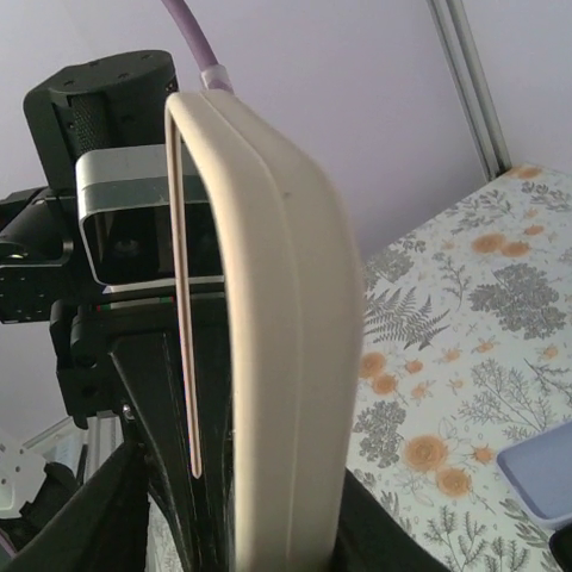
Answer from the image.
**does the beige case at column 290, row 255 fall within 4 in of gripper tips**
Yep

